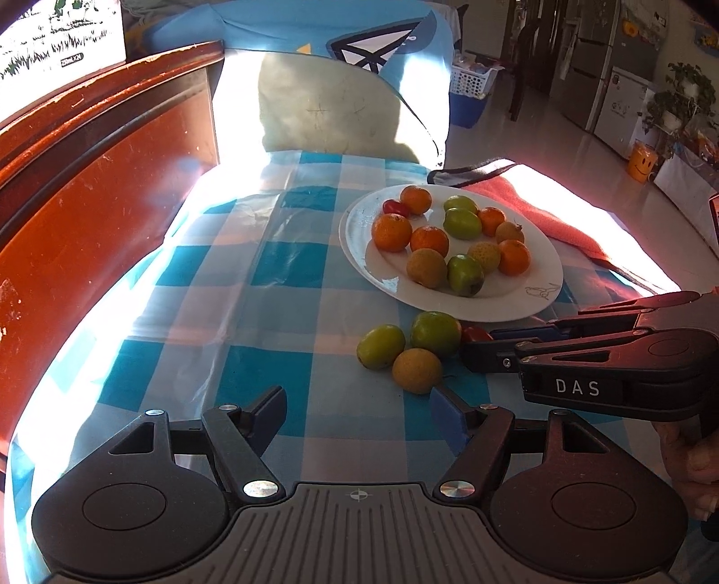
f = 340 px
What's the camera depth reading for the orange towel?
Its depth is about 32.3 centimeters.

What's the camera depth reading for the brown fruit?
Its depth is about 18.4 centimeters.

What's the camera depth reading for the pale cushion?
Its depth is about 37.9 centimeters.

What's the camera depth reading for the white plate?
Its depth is about 22.5 centimeters.

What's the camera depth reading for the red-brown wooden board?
Its depth is about 18.5 centimeters.

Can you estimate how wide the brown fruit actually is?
3.0 centimeters wide.

